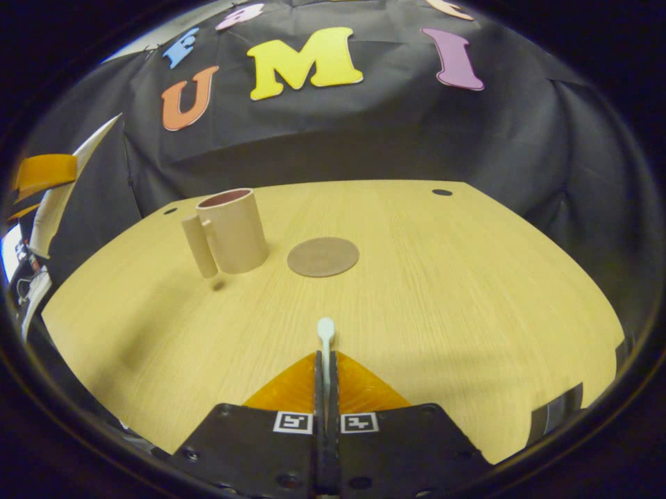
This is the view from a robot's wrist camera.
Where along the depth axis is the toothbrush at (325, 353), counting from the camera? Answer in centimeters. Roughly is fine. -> 13
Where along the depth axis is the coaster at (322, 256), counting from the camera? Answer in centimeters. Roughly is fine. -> 26
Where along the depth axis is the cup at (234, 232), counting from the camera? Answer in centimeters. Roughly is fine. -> 22
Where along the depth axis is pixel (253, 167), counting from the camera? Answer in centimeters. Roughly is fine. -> 62
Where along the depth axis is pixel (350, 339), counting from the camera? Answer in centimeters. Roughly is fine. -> 15
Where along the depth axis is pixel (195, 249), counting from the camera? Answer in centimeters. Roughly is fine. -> 19
